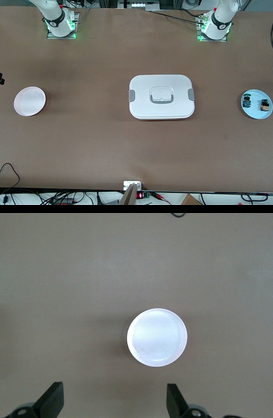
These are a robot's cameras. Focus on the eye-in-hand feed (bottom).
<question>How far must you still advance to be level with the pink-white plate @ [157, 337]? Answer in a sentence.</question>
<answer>The approach depth from the fingertips to the pink-white plate @ [157, 337] is about 39.2 centimeters.</answer>
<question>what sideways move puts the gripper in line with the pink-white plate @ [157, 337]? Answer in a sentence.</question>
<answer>Laterally, the pink-white plate @ [157, 337] lies away from the gripper tips by 10.5 centimeters to the right.</answer>
